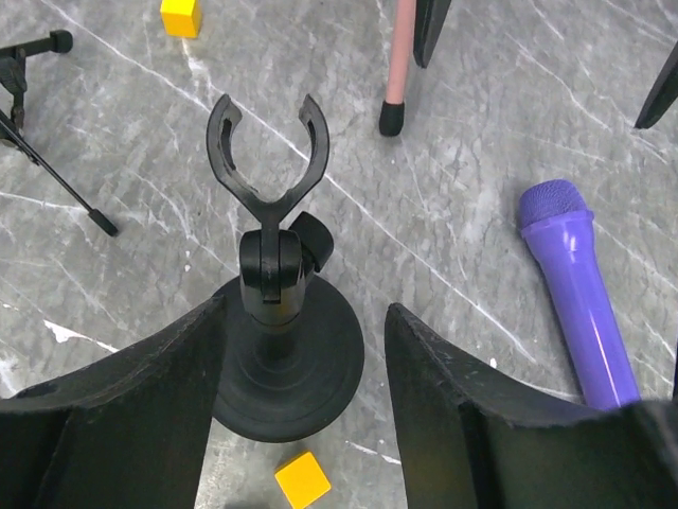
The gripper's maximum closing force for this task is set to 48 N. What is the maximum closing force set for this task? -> 48 N.
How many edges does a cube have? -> Twelve edges.
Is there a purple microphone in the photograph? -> Yes, there is.
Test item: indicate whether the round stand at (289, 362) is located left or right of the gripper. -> Left
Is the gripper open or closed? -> Open.
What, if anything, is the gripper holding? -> The gripper is not holding anything.
